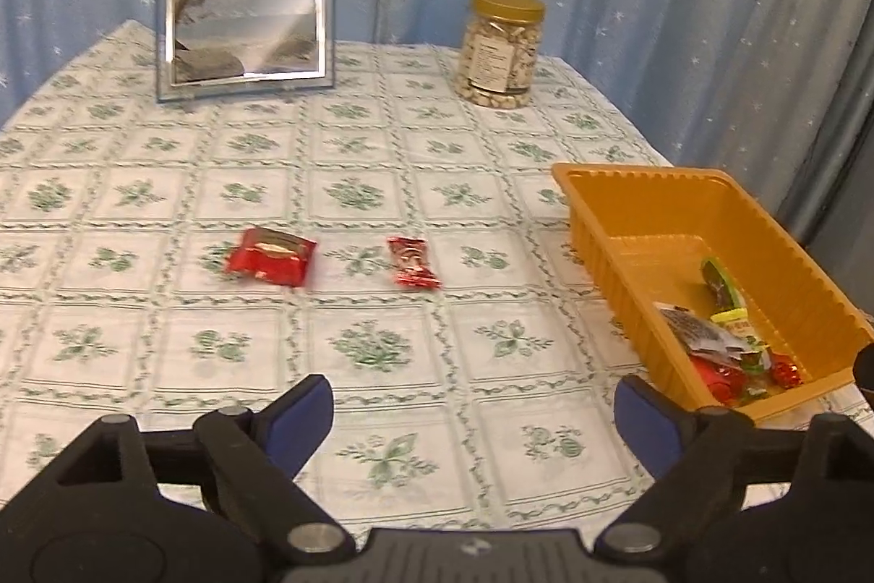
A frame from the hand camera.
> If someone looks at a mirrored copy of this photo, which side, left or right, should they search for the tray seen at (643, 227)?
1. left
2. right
1
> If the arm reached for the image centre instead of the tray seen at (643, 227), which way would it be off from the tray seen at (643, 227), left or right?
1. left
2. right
1
